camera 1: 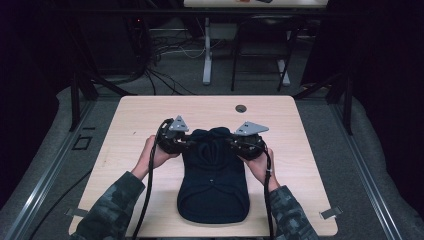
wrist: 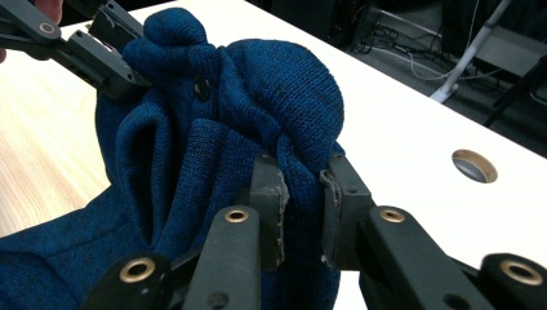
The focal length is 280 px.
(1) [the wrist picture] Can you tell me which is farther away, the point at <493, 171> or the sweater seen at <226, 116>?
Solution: The point at <493, 171>
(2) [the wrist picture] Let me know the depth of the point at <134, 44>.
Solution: About 5.7 inches
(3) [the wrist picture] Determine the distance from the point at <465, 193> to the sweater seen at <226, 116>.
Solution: About 11.7 inches
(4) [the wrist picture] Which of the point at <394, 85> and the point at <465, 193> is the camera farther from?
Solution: The point at <394, 85>
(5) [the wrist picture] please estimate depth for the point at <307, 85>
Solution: About 3.5 inches
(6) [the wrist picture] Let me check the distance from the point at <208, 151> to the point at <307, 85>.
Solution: About 1.7 inches
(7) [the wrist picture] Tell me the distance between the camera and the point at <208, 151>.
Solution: About 4.0 inches
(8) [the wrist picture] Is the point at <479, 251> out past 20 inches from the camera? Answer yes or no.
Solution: No
